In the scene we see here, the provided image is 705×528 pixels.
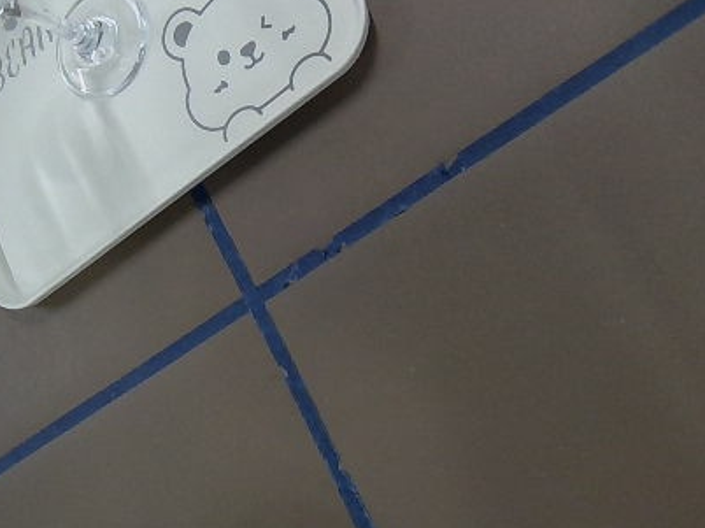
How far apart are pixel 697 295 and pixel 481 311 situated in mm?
95

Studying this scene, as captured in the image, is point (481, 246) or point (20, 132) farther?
point (20, 132)

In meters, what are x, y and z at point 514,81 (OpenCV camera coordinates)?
(0.079, -0.089, 0.403)

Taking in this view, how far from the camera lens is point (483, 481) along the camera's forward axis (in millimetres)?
400

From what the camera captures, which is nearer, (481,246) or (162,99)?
(481,246)

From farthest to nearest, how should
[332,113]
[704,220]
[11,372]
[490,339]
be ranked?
[11,372] > [332,113] > [490,339] > [704,220]

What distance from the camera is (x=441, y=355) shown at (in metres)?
0.411

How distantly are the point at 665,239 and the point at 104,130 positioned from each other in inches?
12.90

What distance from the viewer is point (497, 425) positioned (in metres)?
0.399

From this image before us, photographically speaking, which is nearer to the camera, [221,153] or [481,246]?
[481,246]

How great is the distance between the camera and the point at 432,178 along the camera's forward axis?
41.7cm

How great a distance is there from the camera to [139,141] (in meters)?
0.487

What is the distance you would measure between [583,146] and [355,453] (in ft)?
0.626

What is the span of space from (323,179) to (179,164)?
0.309 feet

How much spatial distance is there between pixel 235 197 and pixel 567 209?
182 mm

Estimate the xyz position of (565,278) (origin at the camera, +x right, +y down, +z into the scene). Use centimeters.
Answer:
(10.0, 0.6, 39.0)

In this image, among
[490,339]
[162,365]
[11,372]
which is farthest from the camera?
[11,372]

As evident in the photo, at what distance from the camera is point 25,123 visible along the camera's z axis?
20.61 inches

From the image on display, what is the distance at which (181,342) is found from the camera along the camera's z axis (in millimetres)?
470

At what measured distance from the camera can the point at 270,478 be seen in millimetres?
444

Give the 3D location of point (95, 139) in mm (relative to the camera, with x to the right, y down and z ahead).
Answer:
(-162, -79, 500)

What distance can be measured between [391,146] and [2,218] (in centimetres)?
27.6

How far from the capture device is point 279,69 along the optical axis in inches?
17.74
